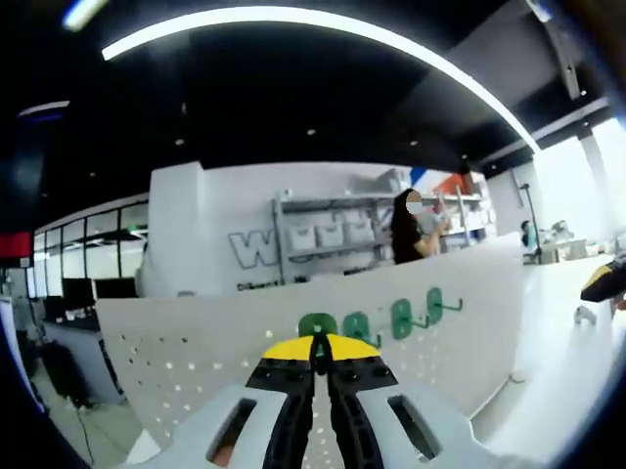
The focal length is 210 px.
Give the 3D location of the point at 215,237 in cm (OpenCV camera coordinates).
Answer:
(-126.5, -1.0, 240.6)

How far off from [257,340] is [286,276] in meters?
2.34

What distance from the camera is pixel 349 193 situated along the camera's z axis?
2410mm

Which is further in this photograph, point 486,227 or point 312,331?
point 486,227

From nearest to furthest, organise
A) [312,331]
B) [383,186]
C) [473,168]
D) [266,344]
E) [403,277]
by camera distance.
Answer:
[312,331], [266,344], [403,277], [383,186], [473,168]

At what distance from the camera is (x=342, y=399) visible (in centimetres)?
5.1

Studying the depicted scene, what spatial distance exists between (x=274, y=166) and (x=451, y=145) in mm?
2989

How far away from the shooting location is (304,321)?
0.12 metres

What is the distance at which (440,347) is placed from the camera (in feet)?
0.65

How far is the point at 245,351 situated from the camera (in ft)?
0.49

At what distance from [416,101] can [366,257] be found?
224.0cm

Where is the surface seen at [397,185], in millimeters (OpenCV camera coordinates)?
(1078, -711, 2551)

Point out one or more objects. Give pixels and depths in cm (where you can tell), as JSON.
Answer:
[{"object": "person", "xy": [409, 227]}, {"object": "white worktop", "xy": [577, 362]}, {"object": "white perforated mounting plate", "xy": [196, 342], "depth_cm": 14.0}]

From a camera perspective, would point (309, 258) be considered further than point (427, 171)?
No

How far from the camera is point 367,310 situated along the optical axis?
0.18 m

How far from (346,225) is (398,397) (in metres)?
2.24

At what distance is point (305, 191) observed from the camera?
279.6 cm

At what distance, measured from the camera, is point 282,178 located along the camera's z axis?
8.974ft
